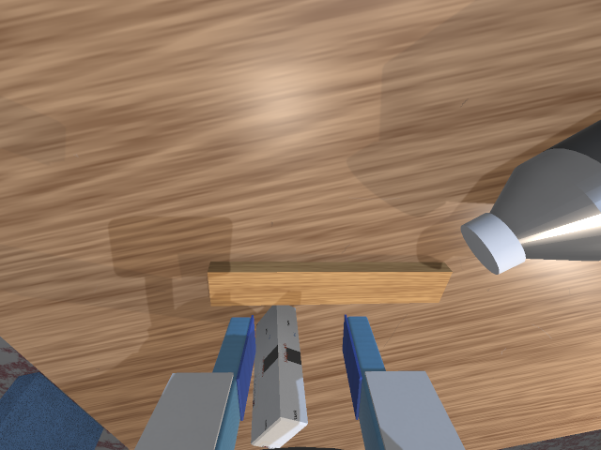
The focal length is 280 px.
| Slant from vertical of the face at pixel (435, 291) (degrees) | 90 |
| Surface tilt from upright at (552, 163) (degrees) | 1 |
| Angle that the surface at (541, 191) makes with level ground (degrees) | 77 |
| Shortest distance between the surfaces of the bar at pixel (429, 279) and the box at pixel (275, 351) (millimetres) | 5 |
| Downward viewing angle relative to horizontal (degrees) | 59 |
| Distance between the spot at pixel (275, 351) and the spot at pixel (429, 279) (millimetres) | 107 |
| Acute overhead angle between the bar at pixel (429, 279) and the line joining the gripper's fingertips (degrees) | 5 |
